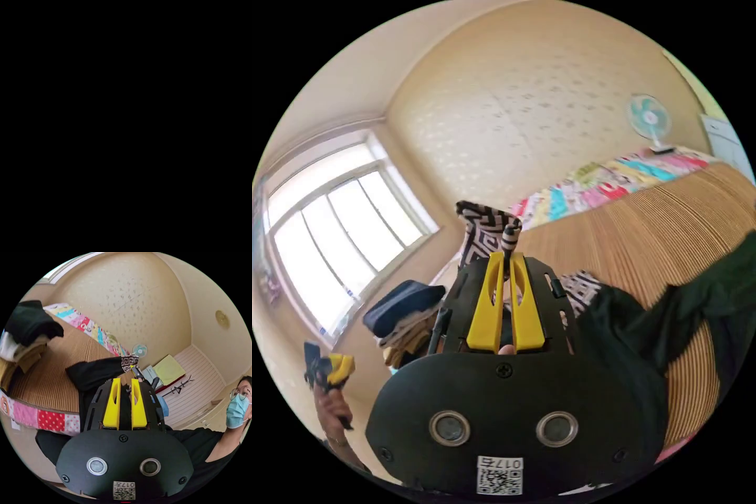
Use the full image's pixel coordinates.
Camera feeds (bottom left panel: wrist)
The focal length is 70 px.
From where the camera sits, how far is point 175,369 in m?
2.141

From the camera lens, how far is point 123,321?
124.6cm

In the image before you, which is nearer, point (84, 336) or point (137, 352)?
point (84, 336)

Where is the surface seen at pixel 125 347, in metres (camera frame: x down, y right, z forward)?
(-0.828, -0.054, 1.753)

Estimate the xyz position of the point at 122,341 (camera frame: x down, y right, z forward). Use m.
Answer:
(-0.913, -0.113, 1.607)

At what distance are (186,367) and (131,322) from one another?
7.813 ft

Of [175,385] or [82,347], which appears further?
[175,385]

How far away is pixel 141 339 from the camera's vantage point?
1.693 meters

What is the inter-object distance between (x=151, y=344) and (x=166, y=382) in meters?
1.291

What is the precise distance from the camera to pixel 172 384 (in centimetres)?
230.3

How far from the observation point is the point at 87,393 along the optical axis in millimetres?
321

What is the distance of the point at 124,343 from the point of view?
1.650 m

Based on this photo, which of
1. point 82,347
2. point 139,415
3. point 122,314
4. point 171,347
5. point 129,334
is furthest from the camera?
point 171,347

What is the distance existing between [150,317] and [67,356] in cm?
181.5

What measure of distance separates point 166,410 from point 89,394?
0.855 meters

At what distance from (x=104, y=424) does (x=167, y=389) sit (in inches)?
105.94

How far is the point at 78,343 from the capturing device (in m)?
0.474

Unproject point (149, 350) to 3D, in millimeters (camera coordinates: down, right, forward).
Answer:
(-899, 665, 2029)

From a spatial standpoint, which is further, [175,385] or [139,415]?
[175,385]

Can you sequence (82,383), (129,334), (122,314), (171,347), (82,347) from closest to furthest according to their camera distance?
(82,383) < (82,347) < (122,314) < (129,334) < (171,347)

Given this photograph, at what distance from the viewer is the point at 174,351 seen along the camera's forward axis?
2352 mm

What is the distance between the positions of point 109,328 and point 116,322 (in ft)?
0.644

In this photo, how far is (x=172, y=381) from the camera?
214.1cm
